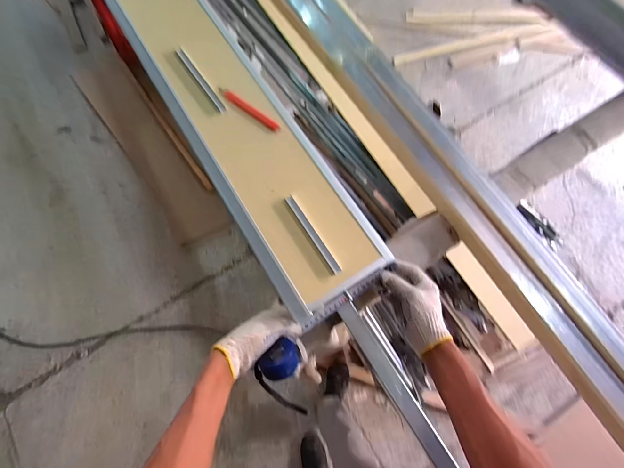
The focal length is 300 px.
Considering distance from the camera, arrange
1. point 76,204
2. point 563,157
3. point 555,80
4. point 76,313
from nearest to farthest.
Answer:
point 563,157
point 76,313
point 76,204
point 555,80

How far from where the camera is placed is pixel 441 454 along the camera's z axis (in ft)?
1.492

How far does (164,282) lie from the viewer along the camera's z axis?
4.881ft

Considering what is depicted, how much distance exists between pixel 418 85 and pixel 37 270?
7.474 ft

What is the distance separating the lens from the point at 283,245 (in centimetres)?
46.4

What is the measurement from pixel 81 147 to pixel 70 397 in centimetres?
124.6

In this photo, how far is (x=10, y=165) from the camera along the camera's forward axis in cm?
161.3

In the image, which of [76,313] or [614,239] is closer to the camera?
[76,313]

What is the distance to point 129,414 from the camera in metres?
1.281

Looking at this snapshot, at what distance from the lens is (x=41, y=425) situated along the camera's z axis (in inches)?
49.70

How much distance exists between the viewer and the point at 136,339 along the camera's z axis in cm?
136.9

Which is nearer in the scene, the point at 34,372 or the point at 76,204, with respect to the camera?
the point at 34,372

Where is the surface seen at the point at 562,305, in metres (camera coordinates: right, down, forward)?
(0.457, 0.131, 0.544)

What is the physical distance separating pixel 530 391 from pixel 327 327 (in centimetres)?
133.6

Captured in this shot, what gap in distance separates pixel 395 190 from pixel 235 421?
114.7 centimetres

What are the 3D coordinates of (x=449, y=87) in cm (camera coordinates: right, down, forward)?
(85.8, -91.4, 185.9)

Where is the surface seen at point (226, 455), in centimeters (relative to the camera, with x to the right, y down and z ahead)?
(-34.7, 90.5, 121.2)

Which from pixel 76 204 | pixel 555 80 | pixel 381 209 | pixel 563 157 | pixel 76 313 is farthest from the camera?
pixel 555 80

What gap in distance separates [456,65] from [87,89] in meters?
2.226

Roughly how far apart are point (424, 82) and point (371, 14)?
0.627 m

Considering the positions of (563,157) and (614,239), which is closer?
(563,157)

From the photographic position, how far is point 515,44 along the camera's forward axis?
75.77 inches

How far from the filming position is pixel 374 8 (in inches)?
79.15
